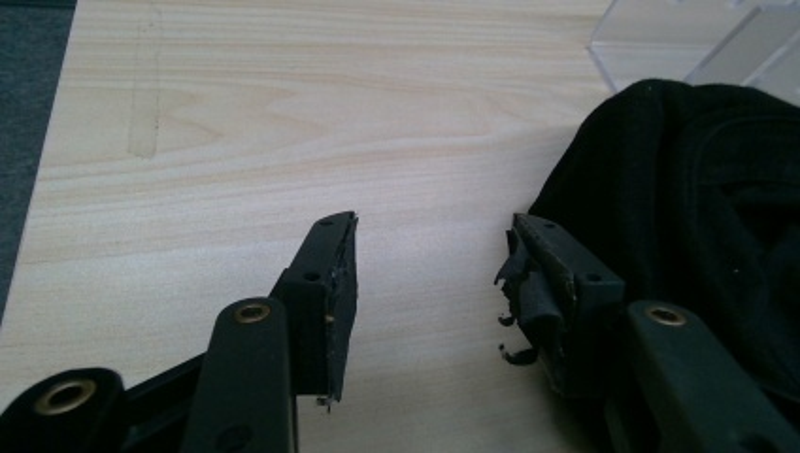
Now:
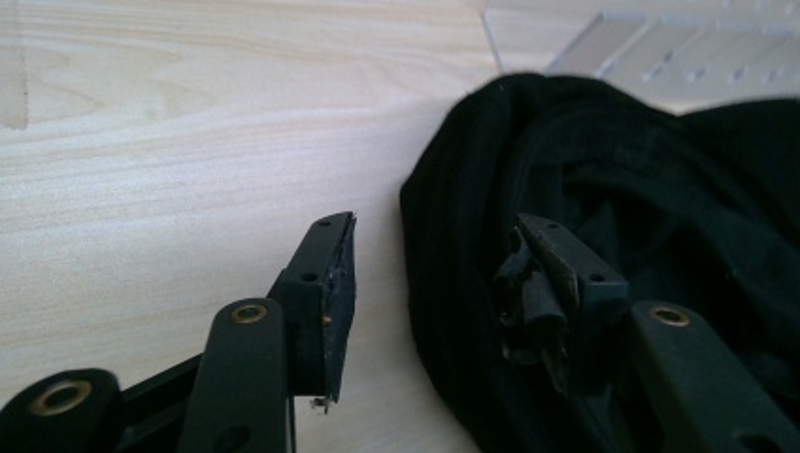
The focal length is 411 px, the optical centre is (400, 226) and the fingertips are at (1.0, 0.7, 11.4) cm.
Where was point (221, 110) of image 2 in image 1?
[332, 139]
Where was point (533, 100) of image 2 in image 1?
[679, 110]
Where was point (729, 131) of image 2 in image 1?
out of view
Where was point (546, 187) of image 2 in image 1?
[709, 206]
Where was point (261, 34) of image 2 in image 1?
[369, 71]
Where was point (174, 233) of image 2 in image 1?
[282, 259]
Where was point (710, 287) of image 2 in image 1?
out of view
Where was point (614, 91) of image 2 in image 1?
[773, 99]
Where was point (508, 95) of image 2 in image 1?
[658, 95]
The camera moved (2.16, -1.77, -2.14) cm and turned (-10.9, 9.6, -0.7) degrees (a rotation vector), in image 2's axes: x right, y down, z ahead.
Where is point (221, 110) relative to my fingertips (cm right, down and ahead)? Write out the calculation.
Match in image 1: (332, 139)
Lens distortion: small
Corrected for the turn = (332, 139) rotated by (10.9, -9.6, 0.7) degrees = (253, 45)
Parallax in y = 45 - 110 = -65 px
Pixels from centre = 45 - 226 = -181 px
Depth = (focal length * move down - pixels from centre * move ahead) / parallax = (411 * (-1.77) - (-181) * (-2.14)) / (-65) = (-727.47 - 387.34) / (-65) = -1114.81 / (-65) = 17.2 cm
Right of the camera = (x - centre x) * depth / focal length = (221 - 400) * 17.2 / 411 = -7.5 cm
Down from the camera = (y - centre y) * depth / focal length = (110 - 226) * 17.2 / 411 = -4.9 cm
From the fingertips = (right, down, depth) - fingertips = (-7.5, -4.9, 17.2) - (1.0, 0.7, 11.4) = (-8.5, -5.6, 5.8) cm
Between the fingers? no
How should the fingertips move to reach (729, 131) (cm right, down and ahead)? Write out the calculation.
Match in image 1: out of view, so can't triangulate
Depth ≈ 21.5 cm
Right of the camera ≈ 17.4 cm
Down from the camera ≈ -5.1 cm
From the fingertips = (right, down, depth) - fingertips = (17.4, -5.1, 21.5) - (1.0, 0.7, 11.4) = (16.4, -5.8, 10.1) cm
Between the fingers? no
